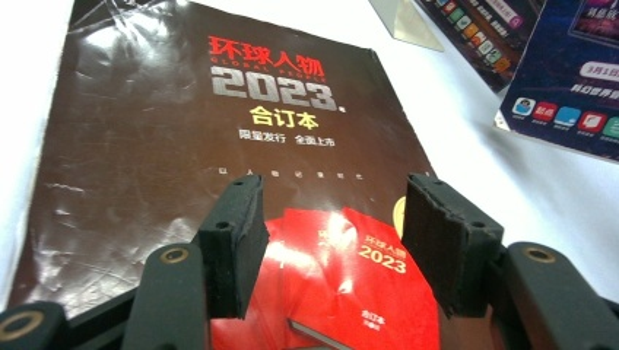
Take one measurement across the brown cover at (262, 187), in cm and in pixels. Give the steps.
Actual size: about 16.3 cm
Edges: (44, 141), (392, 215)
Apparent size = sqrt((392 - 44)^2 + (215 - 141)^2) = 356 px
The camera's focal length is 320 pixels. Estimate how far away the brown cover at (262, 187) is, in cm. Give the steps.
Distance = focal length * actual size / apparent size = 320 * 16.3 / 356 = 14.7 cm
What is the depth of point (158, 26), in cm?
17.9
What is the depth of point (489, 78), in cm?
35.5
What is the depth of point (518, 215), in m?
0.237
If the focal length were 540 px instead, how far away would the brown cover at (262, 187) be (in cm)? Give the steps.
Distance = focal length * actual size / apparent size = 540 * 16.3 / 356 = 24.7 cm
